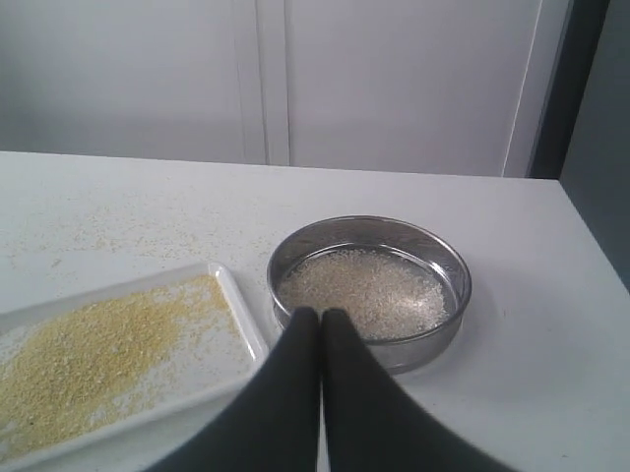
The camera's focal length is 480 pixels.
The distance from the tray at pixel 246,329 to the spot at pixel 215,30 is 65.8 cm.
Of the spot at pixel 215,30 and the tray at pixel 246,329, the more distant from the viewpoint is the spot at pixel 215,30.
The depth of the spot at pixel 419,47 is 89.1 cm.
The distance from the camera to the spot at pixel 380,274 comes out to 55.9 cm.
